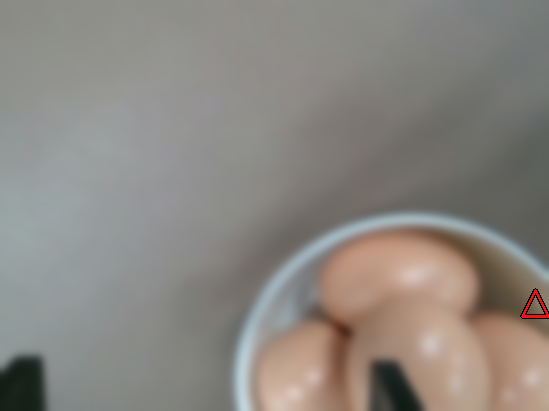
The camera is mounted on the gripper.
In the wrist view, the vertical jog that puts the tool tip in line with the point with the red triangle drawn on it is 0.9 centimeters up.
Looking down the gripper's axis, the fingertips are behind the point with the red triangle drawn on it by 3.2 centimeters.
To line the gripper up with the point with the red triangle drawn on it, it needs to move 11.3 centimeters to the right.
